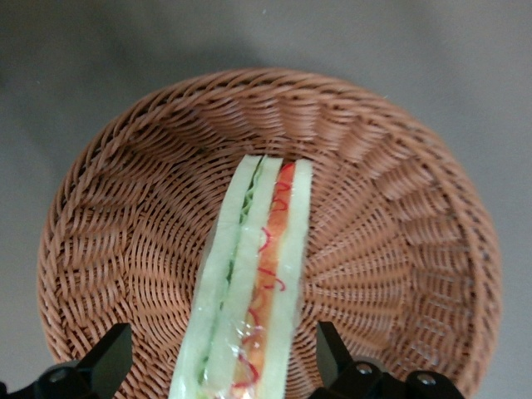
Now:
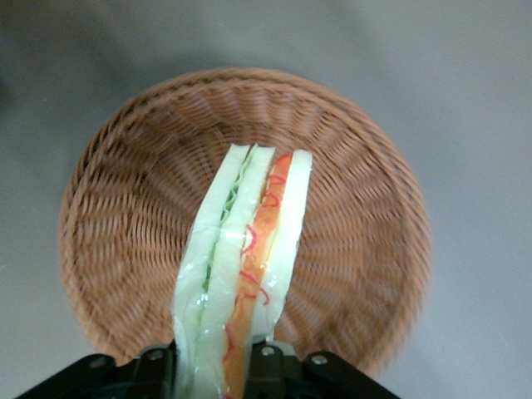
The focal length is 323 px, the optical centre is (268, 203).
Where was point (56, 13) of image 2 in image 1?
out of view
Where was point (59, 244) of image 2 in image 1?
[39, 266]
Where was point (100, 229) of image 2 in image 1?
[92, 248]
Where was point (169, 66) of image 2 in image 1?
[196, 57]
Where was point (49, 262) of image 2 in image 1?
[28, 276]
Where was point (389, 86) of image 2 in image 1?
[462, 112]
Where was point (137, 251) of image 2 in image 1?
[135, 276]
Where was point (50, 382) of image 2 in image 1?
on the gripper
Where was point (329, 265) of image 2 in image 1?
[363, 318]
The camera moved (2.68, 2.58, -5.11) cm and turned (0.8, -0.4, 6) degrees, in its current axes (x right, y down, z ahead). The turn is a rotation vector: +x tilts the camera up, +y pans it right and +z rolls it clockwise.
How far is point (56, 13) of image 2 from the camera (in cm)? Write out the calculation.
Match in image 1: out of view, so can't triangulate
Estimated depth ≈ 27.3 cm
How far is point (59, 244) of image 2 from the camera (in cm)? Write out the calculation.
Match in image 1: (39, 266)
Lens distortion: small
Corrected for the turn = (39, 266) rotated by (-0.8, 0.4, -6) degrees = (50, 294)
Disparity in y = 294 − 244 = 50 px
Pixels from centre = 294 − 203 = 91 px
Depth = (focal length × move down − pixels from centre × move ahead) ÷ disparity = (323 × 2.58 − 91 × (-5.11)) ÷ 50 = (833.34 − (-465.01)) ÷ 50 = 1298.35 ÷ 50 = 26.0 cm
